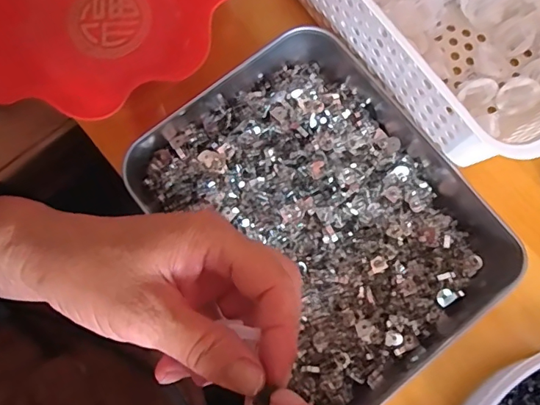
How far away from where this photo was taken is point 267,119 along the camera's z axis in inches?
14.65

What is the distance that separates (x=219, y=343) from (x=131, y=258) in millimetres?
49

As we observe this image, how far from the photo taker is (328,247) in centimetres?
36.5

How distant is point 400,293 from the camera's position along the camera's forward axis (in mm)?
355

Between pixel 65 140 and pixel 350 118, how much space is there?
0.927 feet

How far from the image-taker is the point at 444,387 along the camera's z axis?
14.92 inches

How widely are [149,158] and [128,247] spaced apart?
0.626 ft

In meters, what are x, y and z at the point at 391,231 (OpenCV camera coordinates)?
(0.094, 0.023, 0.363)

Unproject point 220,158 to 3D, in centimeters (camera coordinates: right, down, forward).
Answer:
(-3.9, -3.5, 37.0)

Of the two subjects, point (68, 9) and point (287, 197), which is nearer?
point (287, 197)

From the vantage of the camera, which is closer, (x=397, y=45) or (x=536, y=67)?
(x=397, y=45)

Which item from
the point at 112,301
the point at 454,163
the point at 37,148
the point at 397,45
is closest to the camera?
the point at 112,301

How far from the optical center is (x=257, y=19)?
471mm

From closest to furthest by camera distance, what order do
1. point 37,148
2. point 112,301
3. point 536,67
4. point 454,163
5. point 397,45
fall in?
point 112,301, point 397,45, point 454,163, point 536,67, point 37,148

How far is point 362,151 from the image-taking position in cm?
36.3

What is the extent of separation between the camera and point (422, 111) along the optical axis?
333mm

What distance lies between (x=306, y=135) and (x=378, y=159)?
0.059 m

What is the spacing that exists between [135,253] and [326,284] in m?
0.206

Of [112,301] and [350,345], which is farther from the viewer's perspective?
[350,345]

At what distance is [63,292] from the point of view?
18.6 centimetres

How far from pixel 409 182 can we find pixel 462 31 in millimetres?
154

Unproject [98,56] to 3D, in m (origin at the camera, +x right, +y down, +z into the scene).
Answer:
(-0.152, -0.130, 0.406)

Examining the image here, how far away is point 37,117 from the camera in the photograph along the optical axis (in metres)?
0.455
